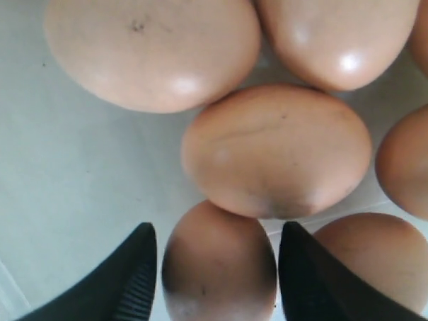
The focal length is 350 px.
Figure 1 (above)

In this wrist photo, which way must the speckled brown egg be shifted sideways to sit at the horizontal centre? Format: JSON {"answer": "left"}
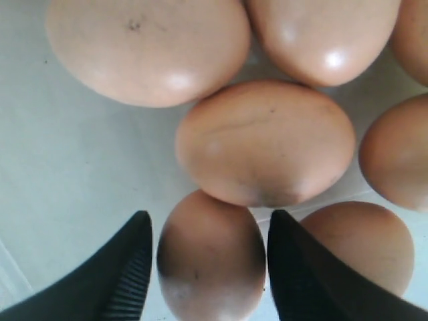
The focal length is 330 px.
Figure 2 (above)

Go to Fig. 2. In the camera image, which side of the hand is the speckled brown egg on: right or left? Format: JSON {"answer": "right"}
